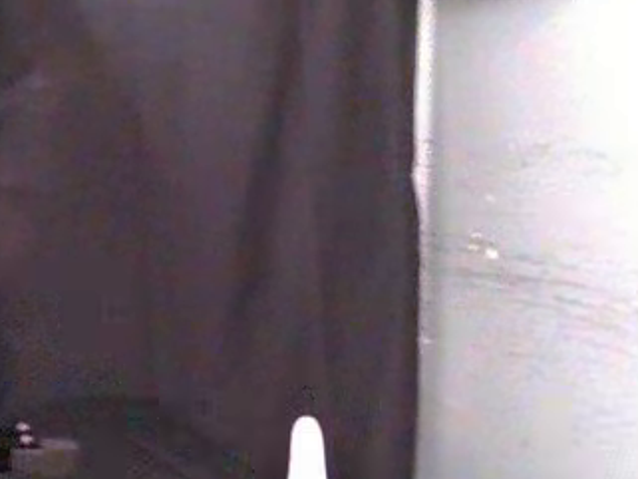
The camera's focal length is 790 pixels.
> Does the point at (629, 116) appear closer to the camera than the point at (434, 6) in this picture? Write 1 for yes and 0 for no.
1
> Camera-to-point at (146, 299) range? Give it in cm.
87.6 cm
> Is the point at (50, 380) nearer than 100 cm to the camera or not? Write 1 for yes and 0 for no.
1
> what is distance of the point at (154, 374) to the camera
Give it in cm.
89.5 cm
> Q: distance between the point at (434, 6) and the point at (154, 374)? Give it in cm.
53.0 cm
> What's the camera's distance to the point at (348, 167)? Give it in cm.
90.3 cm
